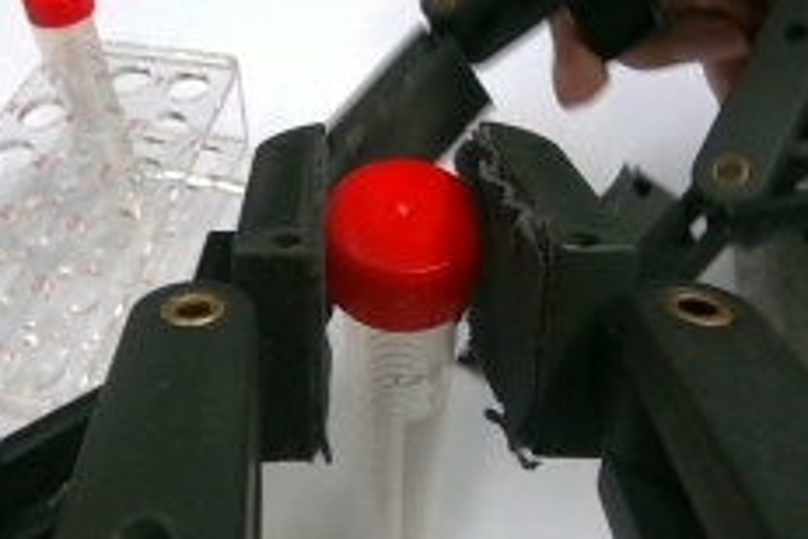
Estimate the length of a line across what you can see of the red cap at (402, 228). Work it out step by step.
Physical size ≈ 1.9 cm
Edge pixels: (402, 162), (402, 330)
Size in the image = 330 - 162 = 168 px
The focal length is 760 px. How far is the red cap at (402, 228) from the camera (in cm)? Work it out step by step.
Distance from the camera = focal length · physical size / size in the image = 760 · 1.9 / 168 = 8.6 cm
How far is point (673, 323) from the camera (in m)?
0.063
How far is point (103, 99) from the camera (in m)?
0.271
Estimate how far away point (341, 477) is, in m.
0.251
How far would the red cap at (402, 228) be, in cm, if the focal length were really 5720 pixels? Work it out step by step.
Distance from the camera = focal length · physical size / size in the image = 5720 · 1.9 / 168 = 64.7 cm
